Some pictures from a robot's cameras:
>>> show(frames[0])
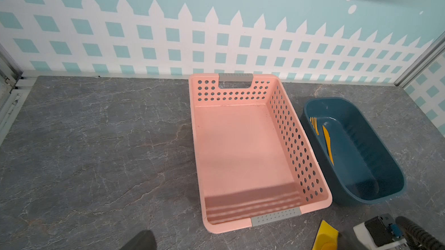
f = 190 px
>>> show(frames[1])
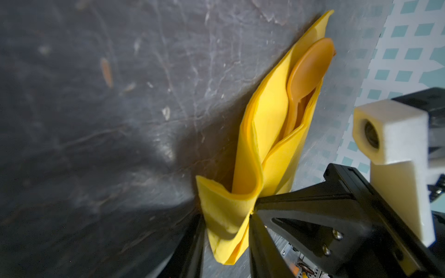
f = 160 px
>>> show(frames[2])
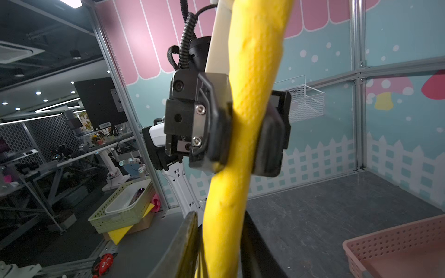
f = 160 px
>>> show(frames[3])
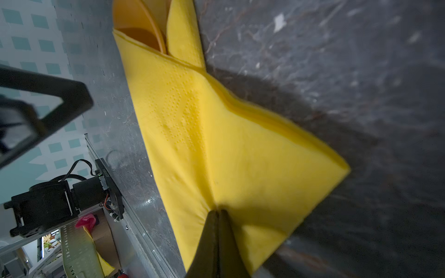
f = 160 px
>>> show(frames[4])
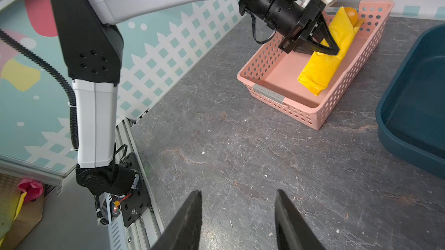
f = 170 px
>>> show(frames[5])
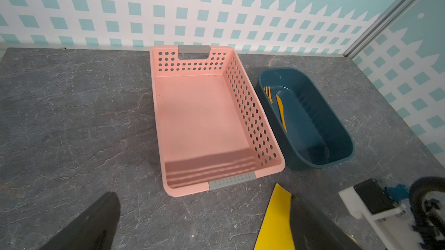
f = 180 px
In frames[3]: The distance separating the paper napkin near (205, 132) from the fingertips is 2.1 inches.
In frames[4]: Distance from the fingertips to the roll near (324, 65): 13.1 inches.
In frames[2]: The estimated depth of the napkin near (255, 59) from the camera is 2.1 inches.
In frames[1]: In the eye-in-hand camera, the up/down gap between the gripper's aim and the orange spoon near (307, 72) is 2.9 inches up.
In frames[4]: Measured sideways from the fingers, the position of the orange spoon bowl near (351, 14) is 9.6 inches right.
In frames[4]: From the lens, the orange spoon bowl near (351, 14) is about 14.0 inches away.
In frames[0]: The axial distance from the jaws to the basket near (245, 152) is 11.6 inches.
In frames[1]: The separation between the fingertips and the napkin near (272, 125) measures 2.9 inches.
